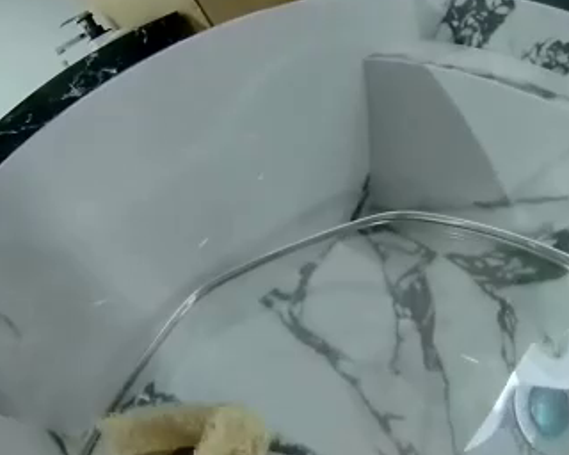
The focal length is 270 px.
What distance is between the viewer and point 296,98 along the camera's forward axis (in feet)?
0.493

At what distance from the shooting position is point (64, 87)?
1.218ft

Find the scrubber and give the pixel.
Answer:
(173, 432)

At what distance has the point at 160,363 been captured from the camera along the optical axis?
157mm

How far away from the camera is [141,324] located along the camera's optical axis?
5.23 inches

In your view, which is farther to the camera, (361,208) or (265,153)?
(361,208)

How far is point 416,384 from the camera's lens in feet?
0.462

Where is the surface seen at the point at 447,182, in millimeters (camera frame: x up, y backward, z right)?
(34, -179, 105)

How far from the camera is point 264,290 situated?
0.661 ft

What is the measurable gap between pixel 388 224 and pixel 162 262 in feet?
0.620

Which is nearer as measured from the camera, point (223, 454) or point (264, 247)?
point (223, 454)

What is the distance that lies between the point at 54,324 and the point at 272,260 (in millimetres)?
149

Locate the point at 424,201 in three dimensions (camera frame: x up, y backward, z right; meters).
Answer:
(0.022, -0.203, 0.101)

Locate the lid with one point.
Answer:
(440,377)

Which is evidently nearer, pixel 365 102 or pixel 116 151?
pixel 116 151

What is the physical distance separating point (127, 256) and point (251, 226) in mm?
75

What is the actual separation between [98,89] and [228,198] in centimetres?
7.9

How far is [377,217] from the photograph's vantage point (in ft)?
0.807

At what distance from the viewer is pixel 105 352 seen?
0.121 metres
